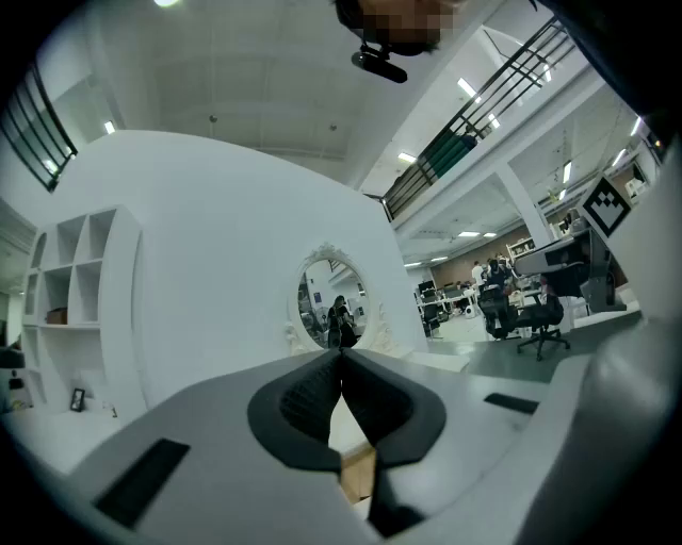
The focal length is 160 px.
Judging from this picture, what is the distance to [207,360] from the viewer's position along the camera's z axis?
0.638 meters

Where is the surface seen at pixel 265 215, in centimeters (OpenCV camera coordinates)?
(-53.0, -38.5, 102.2)

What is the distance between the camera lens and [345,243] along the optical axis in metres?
1.175

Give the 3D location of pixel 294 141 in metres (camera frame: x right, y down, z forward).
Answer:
(-1.407, -3.853, 3.892)

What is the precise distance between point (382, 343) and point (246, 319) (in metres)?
0.832

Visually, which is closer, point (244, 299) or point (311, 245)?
point (244, 299)

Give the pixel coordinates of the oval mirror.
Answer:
[331, 310]

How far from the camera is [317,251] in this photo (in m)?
1.051

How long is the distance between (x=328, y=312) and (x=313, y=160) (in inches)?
214.10

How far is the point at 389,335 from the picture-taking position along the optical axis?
1012 millimetres

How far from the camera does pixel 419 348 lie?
1.089m

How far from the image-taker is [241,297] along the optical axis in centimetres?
81.5

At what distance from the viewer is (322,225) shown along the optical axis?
3.790ft

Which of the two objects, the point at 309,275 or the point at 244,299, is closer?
the point at 244,299

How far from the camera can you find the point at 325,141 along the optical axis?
4054 mm

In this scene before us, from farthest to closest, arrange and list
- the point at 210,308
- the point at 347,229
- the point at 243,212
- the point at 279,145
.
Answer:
the point at 279,145 → the point at 347,229 → the point at 243,212 → the point at 210,308

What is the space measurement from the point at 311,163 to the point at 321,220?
490.0cm

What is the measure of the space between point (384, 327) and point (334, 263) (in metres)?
0.549
